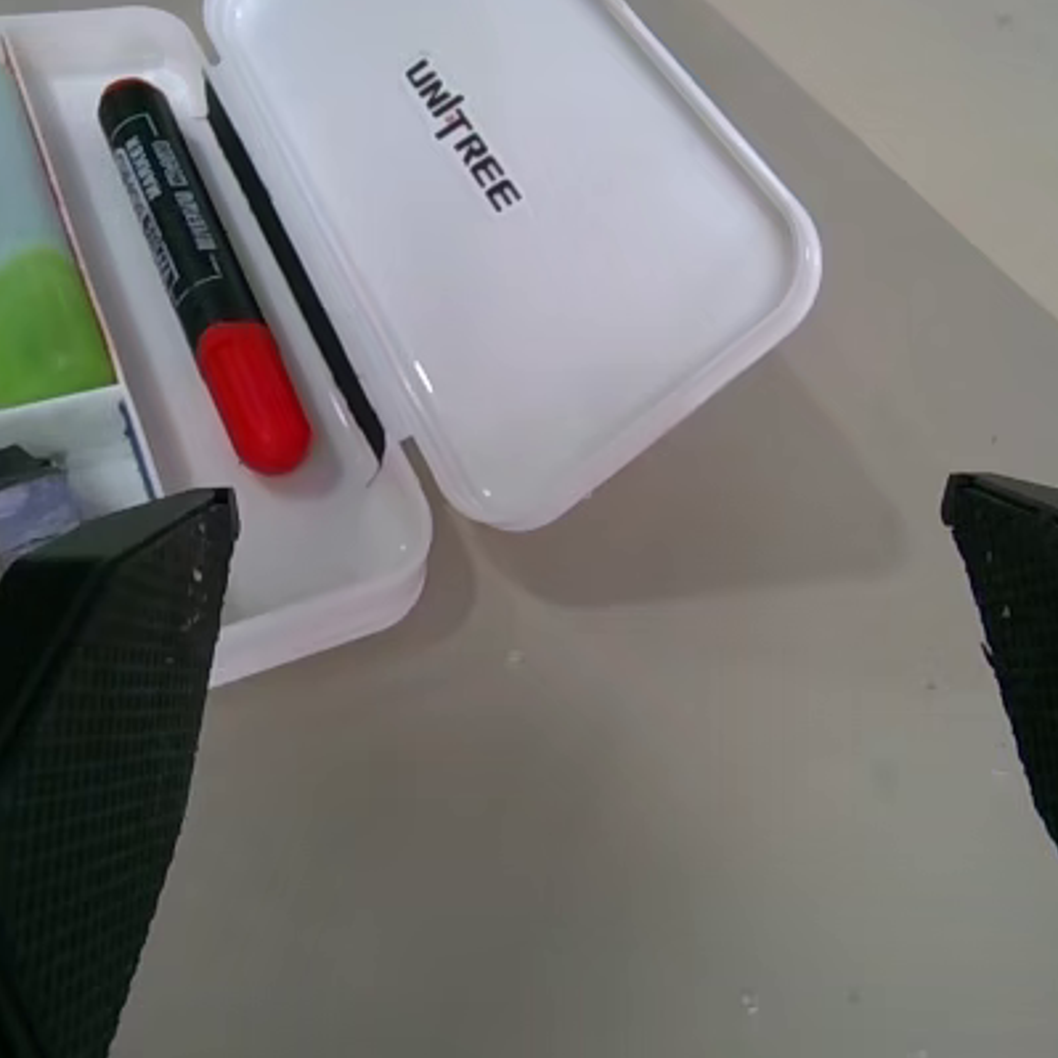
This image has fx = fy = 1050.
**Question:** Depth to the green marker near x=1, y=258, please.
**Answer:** Maybe 22 centimeters.

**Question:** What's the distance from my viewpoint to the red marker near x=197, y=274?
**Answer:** Looks like 23 centimeters.

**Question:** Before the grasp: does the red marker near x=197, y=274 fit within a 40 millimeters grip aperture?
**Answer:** Yes

